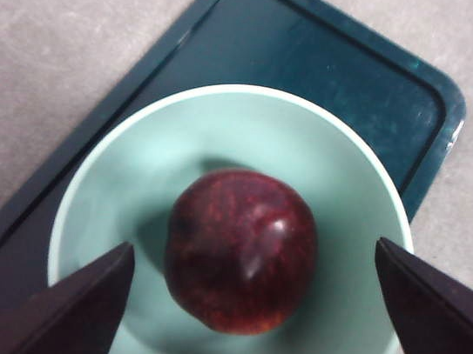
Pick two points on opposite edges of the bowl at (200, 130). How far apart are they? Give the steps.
True size ≈ 12.3 cm
Opposite edges: (54, 224), (407, 224)
Size in pixels = 407 - 54 = 353 px
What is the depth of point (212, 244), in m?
0.141
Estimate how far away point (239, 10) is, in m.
0.236
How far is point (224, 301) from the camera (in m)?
0.138
